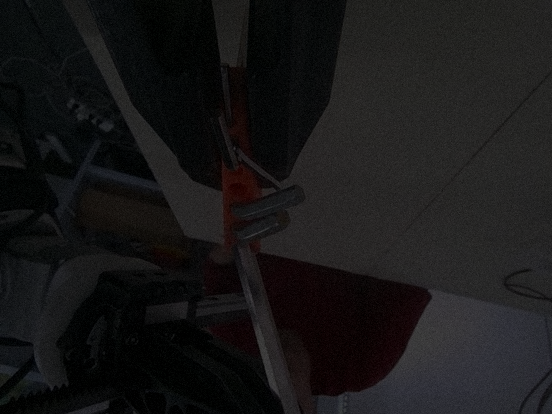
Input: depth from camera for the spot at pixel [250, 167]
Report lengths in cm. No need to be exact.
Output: About 8 cm.
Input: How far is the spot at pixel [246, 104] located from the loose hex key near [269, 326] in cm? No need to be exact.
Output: About 5 cm.
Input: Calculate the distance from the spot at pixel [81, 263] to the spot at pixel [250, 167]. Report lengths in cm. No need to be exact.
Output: About 13 cm.
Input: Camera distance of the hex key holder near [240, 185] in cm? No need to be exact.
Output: About 8 cm.
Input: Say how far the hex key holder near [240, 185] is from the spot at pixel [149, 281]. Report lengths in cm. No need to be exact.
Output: About 7 cm.
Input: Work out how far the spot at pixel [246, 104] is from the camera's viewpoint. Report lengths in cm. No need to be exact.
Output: About 7 cm.
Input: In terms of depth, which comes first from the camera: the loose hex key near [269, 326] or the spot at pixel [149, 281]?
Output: The loose hex key near [269, 326].
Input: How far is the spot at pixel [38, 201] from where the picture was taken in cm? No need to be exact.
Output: About 23 cm.
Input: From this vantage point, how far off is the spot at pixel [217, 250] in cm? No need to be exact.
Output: About 80 cm.
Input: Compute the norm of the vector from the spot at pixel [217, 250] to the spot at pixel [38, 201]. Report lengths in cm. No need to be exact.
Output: About 58 cm.
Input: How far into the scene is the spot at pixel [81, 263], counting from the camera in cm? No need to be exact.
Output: About 17 cm.
